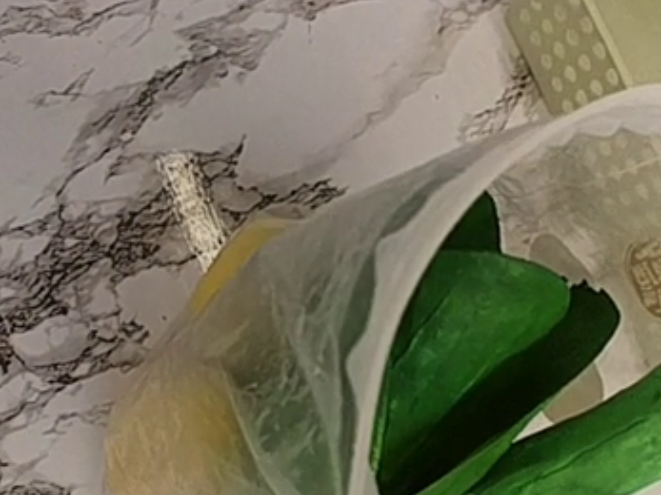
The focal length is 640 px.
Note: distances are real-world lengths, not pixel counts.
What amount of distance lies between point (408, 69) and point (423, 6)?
0.045 m

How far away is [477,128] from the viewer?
0.351 metres

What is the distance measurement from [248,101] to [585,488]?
0.251 metres

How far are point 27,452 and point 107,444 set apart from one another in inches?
1.67

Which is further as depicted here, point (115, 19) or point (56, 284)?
point (115, 19)

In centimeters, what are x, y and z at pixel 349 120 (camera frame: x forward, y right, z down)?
(33.7, 1.0, -6.7)

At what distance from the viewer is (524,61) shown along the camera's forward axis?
36.5 centimetres

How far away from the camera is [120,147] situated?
312mm

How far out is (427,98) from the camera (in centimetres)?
34.8

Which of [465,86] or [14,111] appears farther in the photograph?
[465,86]

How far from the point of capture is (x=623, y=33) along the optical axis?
38.3 centimetres

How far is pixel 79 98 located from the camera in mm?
311

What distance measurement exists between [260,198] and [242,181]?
0.040ft

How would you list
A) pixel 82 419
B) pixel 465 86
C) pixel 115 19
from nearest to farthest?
pixel 82 419 < pixel 115 19 < pixel 465 86

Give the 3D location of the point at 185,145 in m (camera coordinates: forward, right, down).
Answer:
(0.318, -0.073, -0.052)

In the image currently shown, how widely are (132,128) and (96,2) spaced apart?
7.9cm

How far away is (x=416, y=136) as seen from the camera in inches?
13.50

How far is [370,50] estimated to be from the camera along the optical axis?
1.137 ft

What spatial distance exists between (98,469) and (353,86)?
237mm

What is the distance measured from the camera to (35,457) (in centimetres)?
27.8

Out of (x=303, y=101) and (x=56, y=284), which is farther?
(x=303, y=101)

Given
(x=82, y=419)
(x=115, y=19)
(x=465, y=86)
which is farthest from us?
(x=465, y=86)

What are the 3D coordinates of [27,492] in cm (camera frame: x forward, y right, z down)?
(27.4, -14.7, 11.9)
